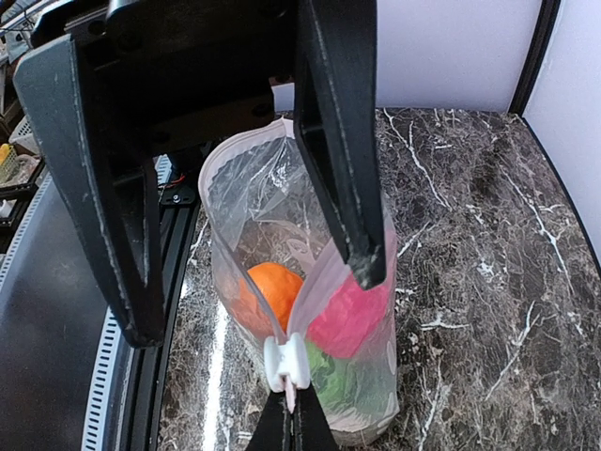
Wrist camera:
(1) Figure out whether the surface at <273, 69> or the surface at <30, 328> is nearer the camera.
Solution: surface at <273, 69>
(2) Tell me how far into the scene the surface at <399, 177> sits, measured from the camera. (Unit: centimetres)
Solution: 53.6
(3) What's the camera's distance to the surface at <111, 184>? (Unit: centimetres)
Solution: 6.9
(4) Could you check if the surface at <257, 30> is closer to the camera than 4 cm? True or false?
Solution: False
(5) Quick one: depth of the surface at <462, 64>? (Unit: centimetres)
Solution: 58.3
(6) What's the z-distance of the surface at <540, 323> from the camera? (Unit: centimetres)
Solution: 35.6
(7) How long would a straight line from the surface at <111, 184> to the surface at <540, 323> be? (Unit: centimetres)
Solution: 52.0
